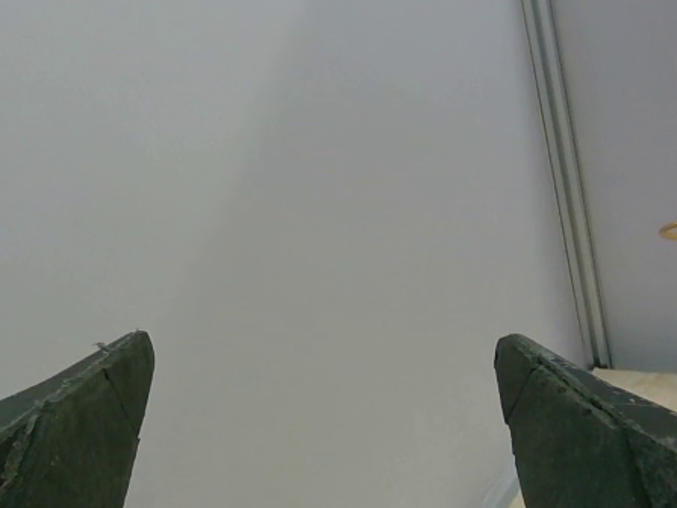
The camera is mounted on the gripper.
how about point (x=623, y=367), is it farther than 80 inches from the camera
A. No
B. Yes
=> A. No
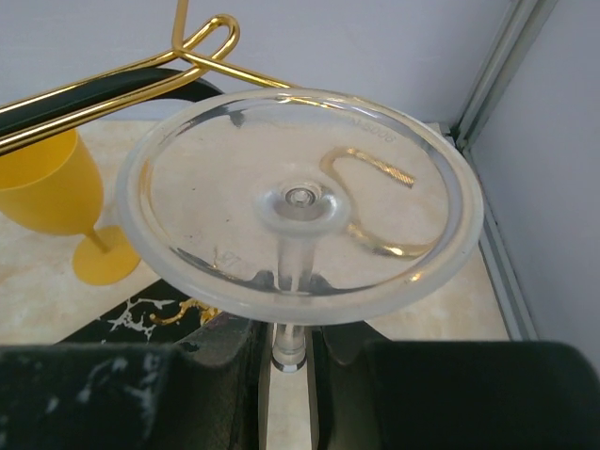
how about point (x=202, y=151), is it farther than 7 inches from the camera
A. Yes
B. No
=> B. No
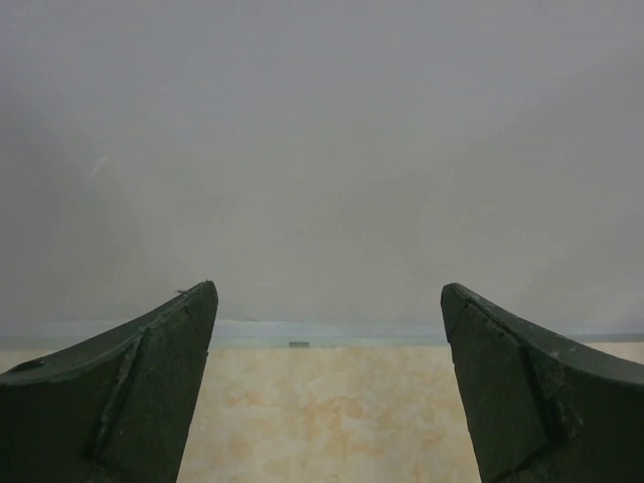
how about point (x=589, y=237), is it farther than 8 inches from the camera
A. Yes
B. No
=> A. Yes
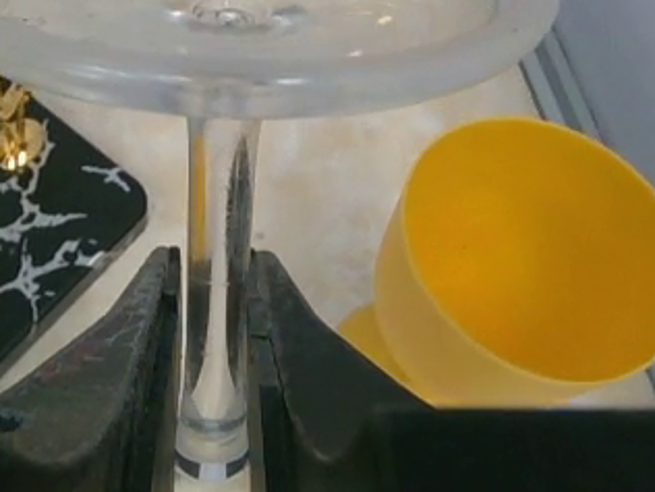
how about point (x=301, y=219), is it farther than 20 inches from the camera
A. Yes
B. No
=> B. No
